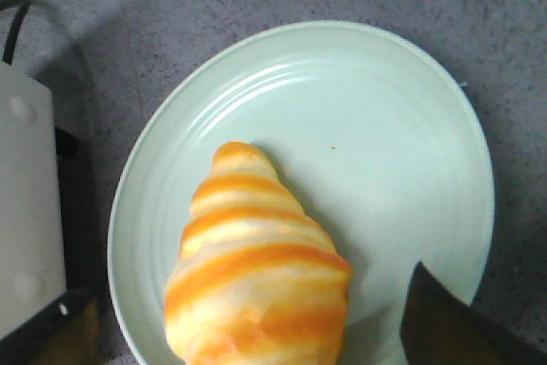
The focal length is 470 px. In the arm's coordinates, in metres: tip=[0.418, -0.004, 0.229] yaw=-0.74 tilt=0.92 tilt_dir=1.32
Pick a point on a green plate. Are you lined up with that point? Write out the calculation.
Green plate: pixel (368, 129)
Going straight down, the gripper lands at: (377, 350)
Offset right in the image ~ 0.009 m
Offset up in the image ~ 0.104 m
Image right, in the arm's axes = (cos(yaw), sin(yaw)) = (cos(-0.74), sin(-0.74)) = (0.738, -0.674)
Image up, in the arm's axes = (-sin(yaw), cos(yaw)) = (0.674, 0.738)
Move = offset right * image right + offset up * image up = 0.009 * (0.738, -0.674) + 0.104 * (0.674, 0.738) = (0.077, 0.071) m
Target = tip + move = (0.418, -0.004) + (0.077, 0.071) = (0.495, 0.067) m
Length of the move = sqrt(0.077**2 + 0.071**2) = 0.105 m
Lined up (within 0.02 m)? 0.105 >= 0.02, so no
